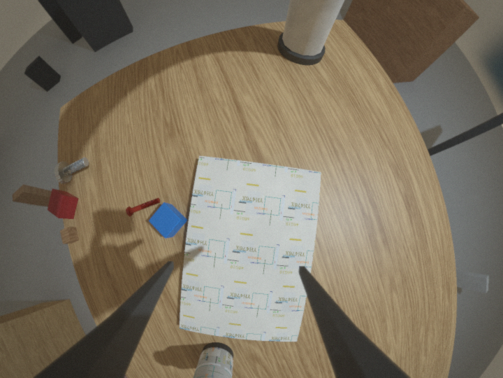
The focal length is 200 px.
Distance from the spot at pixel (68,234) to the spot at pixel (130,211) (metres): 0.132
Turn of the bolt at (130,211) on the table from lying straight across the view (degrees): 20
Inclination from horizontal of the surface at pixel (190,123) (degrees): 0
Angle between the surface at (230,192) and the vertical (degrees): 90
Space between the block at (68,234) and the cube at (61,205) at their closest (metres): 0.015
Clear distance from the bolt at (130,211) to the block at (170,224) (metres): 0.013
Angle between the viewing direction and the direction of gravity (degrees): 9
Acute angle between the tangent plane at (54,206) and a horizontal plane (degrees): 0
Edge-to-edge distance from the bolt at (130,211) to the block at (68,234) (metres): 0.124
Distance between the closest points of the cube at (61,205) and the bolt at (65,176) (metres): 0.011
